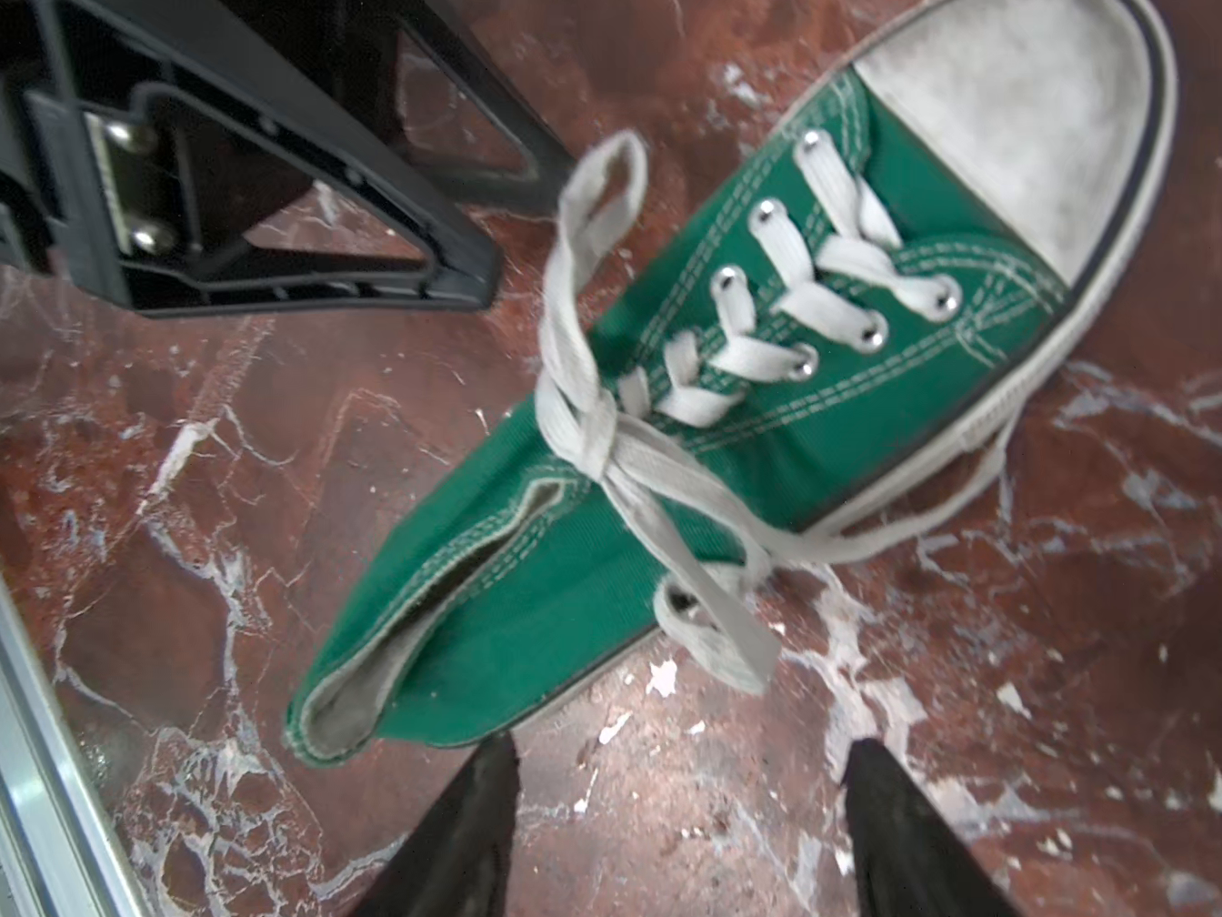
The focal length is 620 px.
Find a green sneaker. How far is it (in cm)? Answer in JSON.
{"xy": [836, 339], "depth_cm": 14.4}
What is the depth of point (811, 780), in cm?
17.2
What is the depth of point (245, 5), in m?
0.136
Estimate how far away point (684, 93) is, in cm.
20.5
